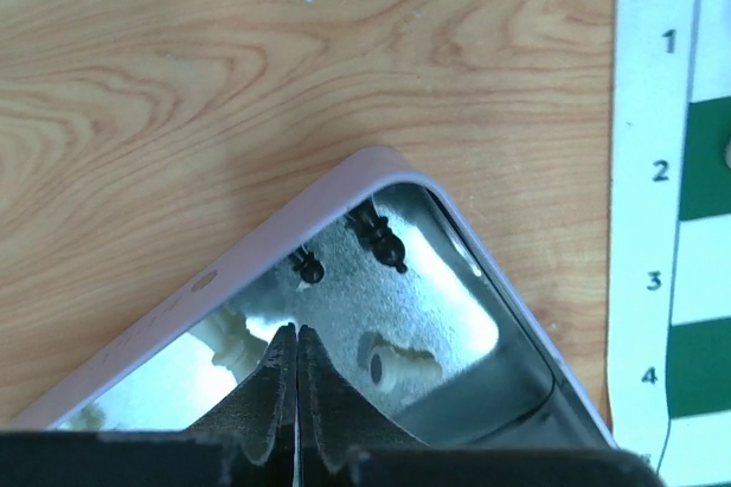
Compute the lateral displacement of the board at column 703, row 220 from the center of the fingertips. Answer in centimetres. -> Roughly 13.0 cm right.
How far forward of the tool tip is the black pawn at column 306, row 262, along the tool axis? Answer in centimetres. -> The black pawn at column 306, row 262 is 3.0 cm ahead.
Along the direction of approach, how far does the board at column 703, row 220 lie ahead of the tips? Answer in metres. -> About 0.037 m, forward only.
